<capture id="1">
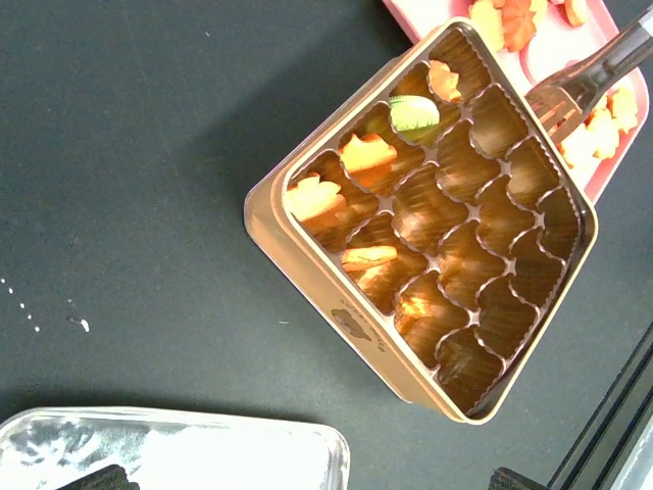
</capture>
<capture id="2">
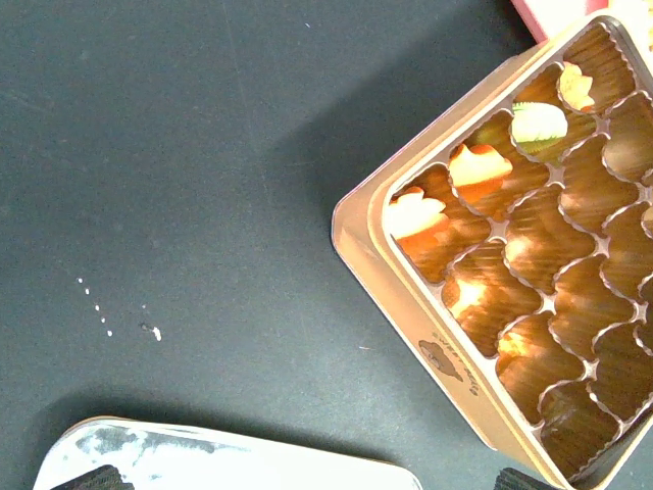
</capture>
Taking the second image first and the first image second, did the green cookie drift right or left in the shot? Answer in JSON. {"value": "left"}
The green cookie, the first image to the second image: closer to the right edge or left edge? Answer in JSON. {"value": "right edge"}
